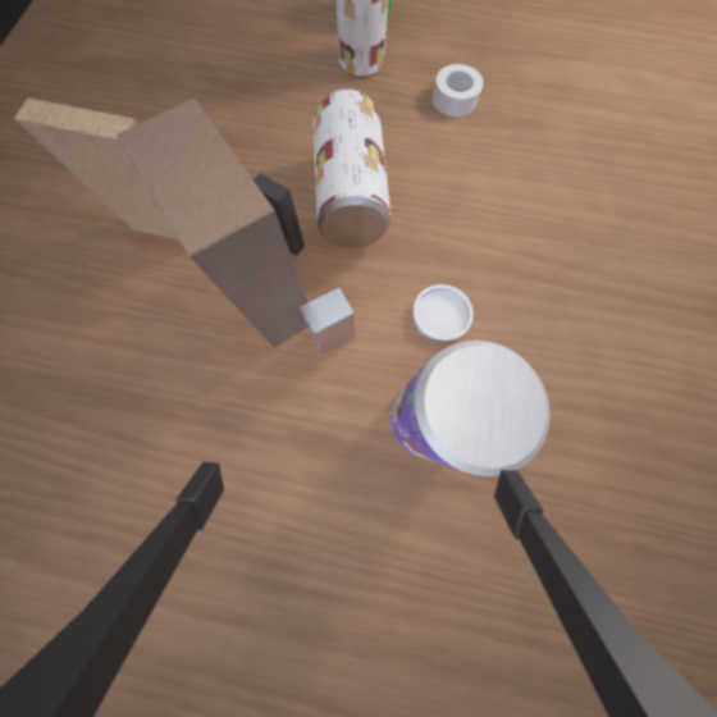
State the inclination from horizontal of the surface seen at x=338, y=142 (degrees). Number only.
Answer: 17
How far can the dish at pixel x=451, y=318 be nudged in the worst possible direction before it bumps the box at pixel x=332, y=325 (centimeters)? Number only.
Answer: 6
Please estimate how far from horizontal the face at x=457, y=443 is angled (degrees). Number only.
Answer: 0
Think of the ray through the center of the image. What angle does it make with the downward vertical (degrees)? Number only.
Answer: 14
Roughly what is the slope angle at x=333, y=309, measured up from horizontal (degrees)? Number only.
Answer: 0
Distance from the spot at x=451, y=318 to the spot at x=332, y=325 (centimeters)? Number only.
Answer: 12
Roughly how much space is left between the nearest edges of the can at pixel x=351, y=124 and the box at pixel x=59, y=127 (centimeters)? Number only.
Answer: 11
